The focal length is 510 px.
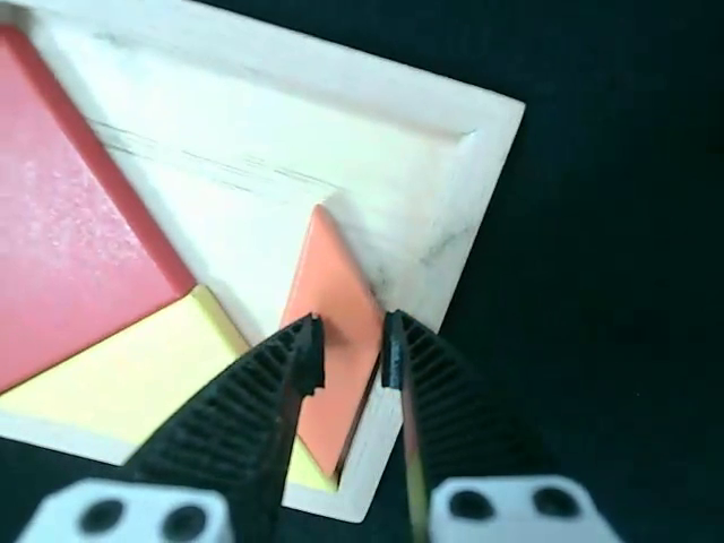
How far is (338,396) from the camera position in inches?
5.51

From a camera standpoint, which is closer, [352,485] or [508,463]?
[508,463]

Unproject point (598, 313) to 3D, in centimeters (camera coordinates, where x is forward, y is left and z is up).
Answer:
(12.9, -5.7, -1.1)

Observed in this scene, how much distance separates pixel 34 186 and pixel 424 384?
3.97 inches

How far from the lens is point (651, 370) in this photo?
0.441ft

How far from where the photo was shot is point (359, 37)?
0.355 ft

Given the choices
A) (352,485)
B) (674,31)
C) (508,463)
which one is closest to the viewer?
(508,463)

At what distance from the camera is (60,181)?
11.9 cm

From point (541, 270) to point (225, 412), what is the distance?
0.261 feet

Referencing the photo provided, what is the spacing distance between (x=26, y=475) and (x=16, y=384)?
0.115 feet

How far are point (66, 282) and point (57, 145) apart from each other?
0.034 metres

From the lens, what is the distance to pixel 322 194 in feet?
0.395

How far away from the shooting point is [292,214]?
0.402ft

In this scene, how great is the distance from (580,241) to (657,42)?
0.045 metres

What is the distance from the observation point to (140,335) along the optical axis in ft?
0.437

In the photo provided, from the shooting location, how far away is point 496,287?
127 millimetres

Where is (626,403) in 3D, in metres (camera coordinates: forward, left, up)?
(0.138, -0.068, -0.035)

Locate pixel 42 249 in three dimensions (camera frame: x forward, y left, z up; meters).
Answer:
(0.126, 0.081, 0.006)

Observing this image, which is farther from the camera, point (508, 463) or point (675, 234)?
point (675, 234)

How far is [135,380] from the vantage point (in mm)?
138

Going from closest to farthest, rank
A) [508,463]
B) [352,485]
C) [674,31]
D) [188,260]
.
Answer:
[508,463] → [674,31] → [188,260] → [352,485]

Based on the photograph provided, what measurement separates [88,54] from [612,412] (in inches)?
6.13

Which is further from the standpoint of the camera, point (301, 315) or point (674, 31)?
point (301, 315)
